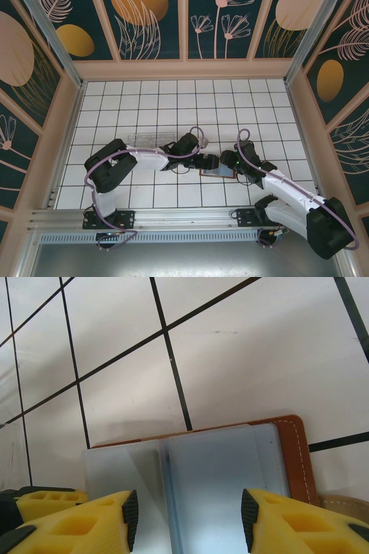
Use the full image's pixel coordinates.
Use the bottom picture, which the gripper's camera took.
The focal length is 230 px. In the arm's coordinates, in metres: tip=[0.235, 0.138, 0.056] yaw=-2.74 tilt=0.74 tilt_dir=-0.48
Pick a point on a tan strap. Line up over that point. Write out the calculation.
Tan strap: pixel (340, 505)
Where the gripper would land: (221, 485)
Offset right in the image ≈ 0.054 m
Offset up in the image ≈ -0.007 m
Image right, in the arm's axes = (cos(yaw), sin(yaw)) = (cos(-2.74), sin(-2.74)) = (-0.920, -0.391)
Image up, in the arm's axes = (-sin(yaw), cos(yaw)) = (0.391, -0.920)
Move = offset right × image right + offset up × image up = 0.054 × (-0.920, -0.391) + (-0.007) × (0.391, -0.920) = (-0.052, -0.015) m
New position = tip + move = (0.235, 0.138) + (-0.052, -0.015) = (0.183, 0.123) m
Distance to move = √((-0.052)² + (-0.015)²) = 0.054 m
Lined up already (within 0.02 m)? 0.054 ≥ 0.02, so no
